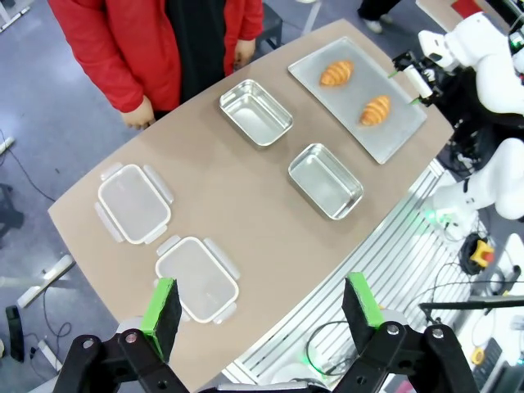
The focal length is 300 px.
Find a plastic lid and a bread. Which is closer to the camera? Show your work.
Plastic lid: pixel (208, 290), depth ~ 66.2 cm
Bread: pixel (375, 112), depth ~ 81.3 cm
Comparison: 66.2 < 81.3
Answer: plastic lid
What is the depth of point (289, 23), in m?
2.057
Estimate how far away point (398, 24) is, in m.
2.339
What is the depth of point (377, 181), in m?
0.802
